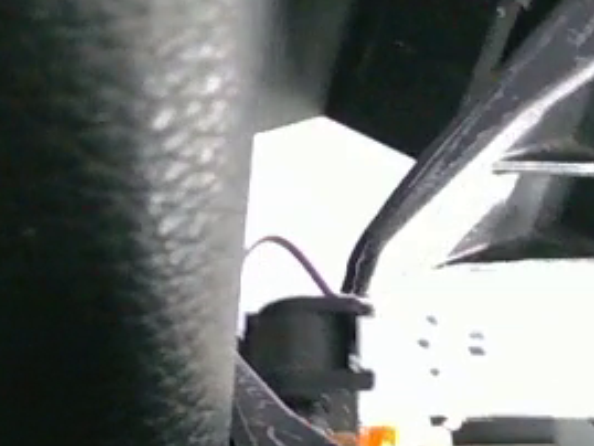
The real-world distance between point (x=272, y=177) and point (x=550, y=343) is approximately 38 cm.
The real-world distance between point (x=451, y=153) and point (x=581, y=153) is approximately 4 cm.
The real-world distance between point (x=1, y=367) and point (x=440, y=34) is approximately 19 cm.
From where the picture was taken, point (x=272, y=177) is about 85 cm away.
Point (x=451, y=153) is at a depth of 16 cm.
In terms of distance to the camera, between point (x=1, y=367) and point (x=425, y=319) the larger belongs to point (x=425, y=319).
